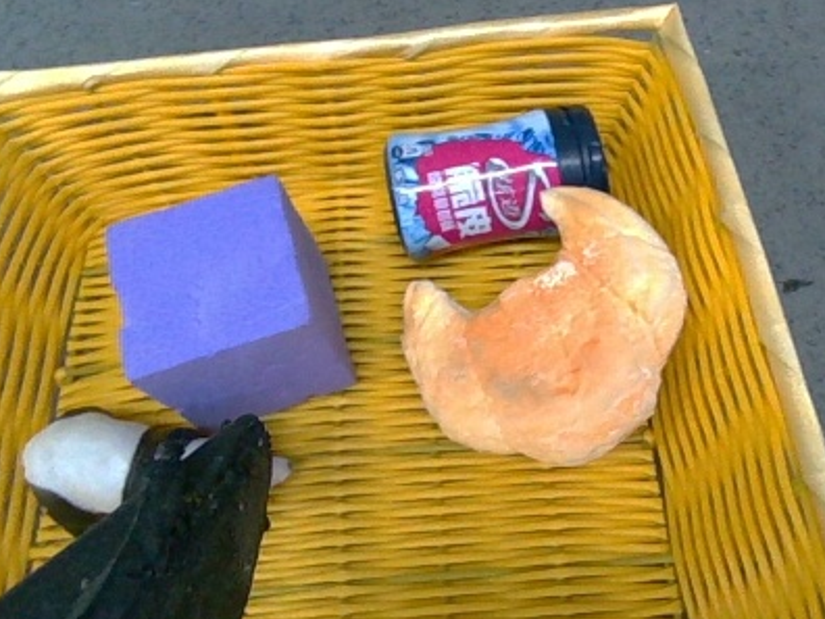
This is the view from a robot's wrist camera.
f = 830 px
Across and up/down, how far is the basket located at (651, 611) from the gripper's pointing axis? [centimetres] 2.9 cm to the right, then 15.9 cm down
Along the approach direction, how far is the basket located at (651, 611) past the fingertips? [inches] 4.1 in
